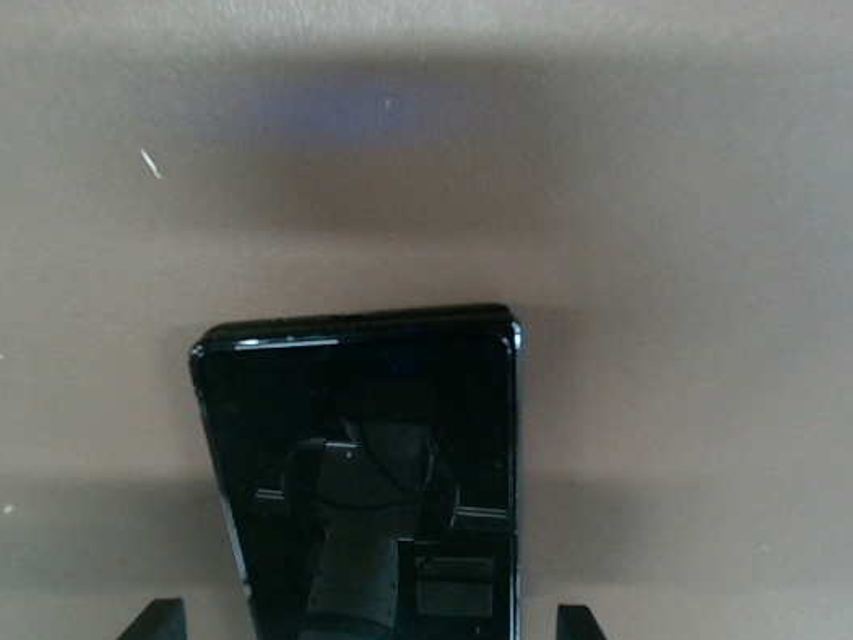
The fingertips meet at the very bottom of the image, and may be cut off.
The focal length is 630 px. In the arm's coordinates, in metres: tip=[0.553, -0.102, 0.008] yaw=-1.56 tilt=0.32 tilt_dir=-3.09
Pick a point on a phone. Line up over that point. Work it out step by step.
Phone: at (374, 541)
Spot straight below the gripper: (377, 615)
Error right in the image: about -0.001 m
Error up in the image: about 0.024 m
Image right, in the arm's axes = (cos(yaw), sin(yaw)) = (cos(-1.56), sin(-1.56)) = (0.011, -1.000)
Image up, in the arm's axes = (-sin(yaw), cos(yaw)) = (1.000, 0.011)
Move = error right * image right + error up * image up = -0.001 * (0.011, -1.000) + 0.024 * (1.000, 0.011) = (0.024, 0.001) m
Goal = tip + move = (0.553, -0.102) + (0.024, 0.001) = (0.577, -0.101) m
Distance to move = sqrt(0.024^2 + 0.001^2) = 0.024 m
Lined up to begin with (within 0.02 m)? 0.024 >= 0.02, so no
